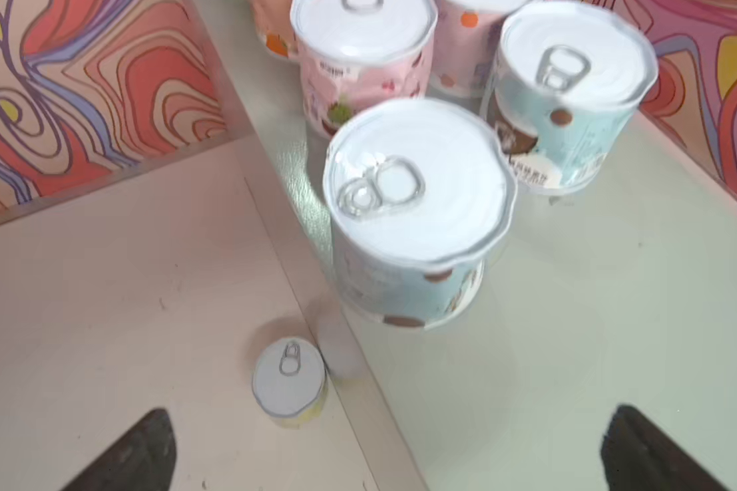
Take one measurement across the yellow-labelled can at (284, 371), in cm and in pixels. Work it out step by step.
True size ≈ 8.1 cm
Edge pixels: (268, 346), (314, 415)
Size in the image = √((314 - 268)² + (415 - 346)²) = 83 px
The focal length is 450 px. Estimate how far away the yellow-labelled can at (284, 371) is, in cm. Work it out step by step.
Depth = focal length × true size / size in the image = 450 × 8.1 / 83 = 43.9 cm
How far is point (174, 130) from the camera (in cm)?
69.6
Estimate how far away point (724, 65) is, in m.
0.698
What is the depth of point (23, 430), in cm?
48.0
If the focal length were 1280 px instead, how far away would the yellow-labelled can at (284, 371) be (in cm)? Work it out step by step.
Depth = focal length × true size / size in the image = 1280 × 8.1 / 83 = 124.9 cm
